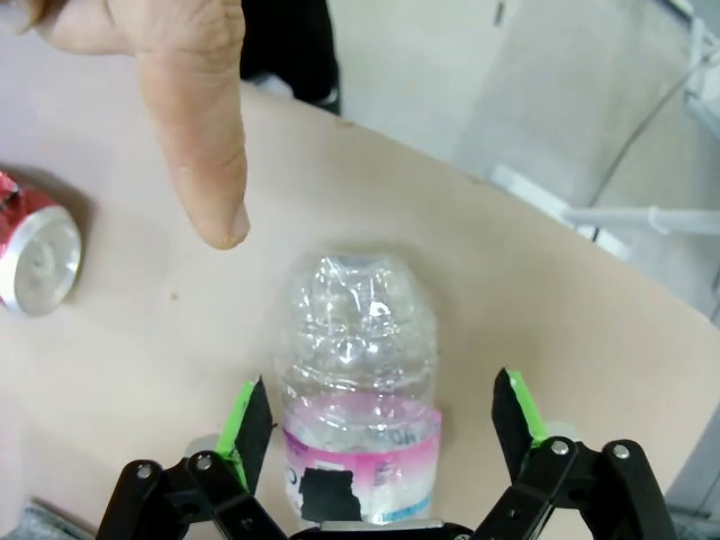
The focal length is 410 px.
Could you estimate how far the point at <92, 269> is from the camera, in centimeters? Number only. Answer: 16.4
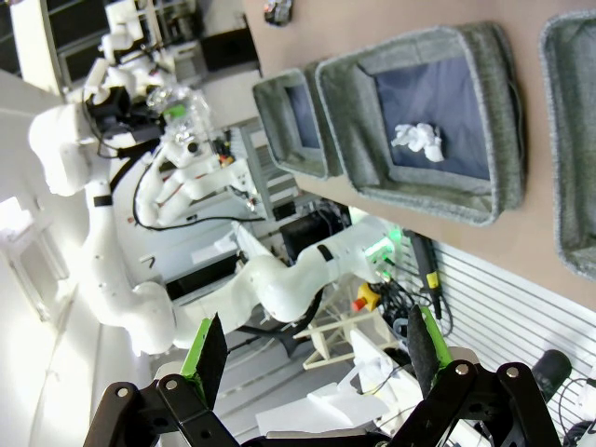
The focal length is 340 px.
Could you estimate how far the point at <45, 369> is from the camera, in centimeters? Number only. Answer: 187.1
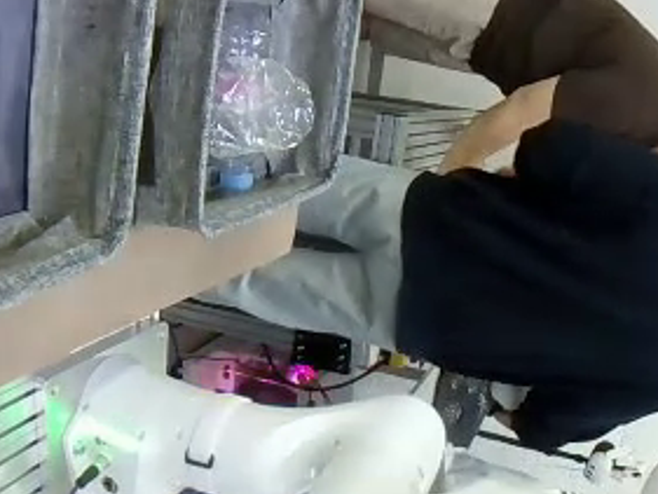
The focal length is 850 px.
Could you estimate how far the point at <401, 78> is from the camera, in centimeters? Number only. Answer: 345.8
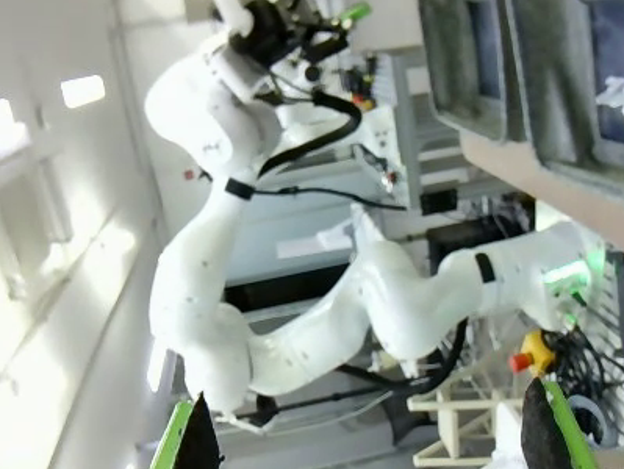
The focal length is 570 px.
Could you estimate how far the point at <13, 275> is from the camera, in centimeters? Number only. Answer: 276.4
